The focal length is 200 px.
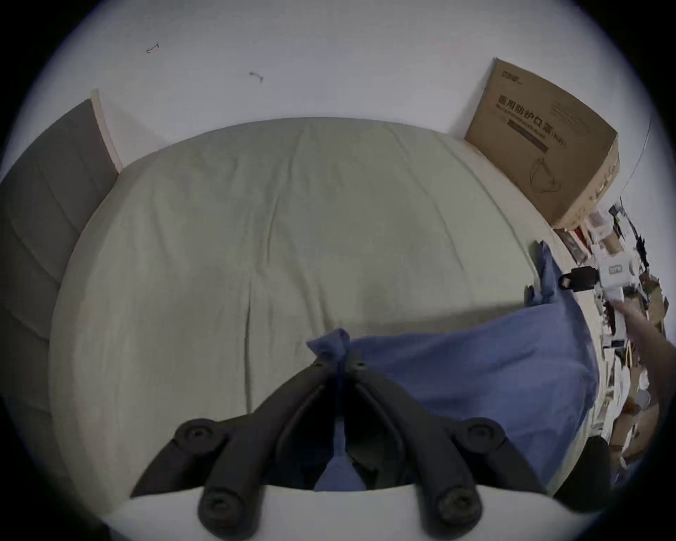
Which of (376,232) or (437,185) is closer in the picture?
(376,232)

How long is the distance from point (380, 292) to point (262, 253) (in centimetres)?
14.6

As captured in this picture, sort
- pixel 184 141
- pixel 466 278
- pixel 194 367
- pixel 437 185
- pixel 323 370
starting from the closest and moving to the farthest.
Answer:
pixel 323 370 → pixel 194 367 → pixel 466 278 → pixel 437 185 → pixel 184 141

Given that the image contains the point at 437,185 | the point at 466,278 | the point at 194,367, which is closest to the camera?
the point at 194,367

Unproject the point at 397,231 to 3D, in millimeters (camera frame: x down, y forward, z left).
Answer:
(-56, 273, -84)

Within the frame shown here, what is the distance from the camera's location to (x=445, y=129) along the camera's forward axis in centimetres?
67.2

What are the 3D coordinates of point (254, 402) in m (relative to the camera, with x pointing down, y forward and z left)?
(0.119, 0.147, 0.076)

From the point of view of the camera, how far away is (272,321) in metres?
0.19

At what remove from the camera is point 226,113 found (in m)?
0.45

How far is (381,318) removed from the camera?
0.669 feet

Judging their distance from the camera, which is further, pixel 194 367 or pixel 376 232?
pixel 376 232

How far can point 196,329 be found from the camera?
173 millimetres

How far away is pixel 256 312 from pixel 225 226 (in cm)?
14.0

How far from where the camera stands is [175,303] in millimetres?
183

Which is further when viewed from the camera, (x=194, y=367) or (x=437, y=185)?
(x=437, y=185)

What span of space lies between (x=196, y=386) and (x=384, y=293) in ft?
0.73

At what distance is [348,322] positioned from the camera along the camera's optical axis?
0.20 meters

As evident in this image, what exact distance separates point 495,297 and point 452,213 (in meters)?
0.17

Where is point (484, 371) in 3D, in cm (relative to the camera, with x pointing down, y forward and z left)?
(11.7, 17.4, -17.1)

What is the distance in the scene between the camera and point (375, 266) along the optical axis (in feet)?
0.78

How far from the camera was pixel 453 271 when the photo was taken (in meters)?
0.25

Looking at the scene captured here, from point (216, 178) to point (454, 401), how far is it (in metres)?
0.50

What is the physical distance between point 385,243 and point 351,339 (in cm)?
13.6
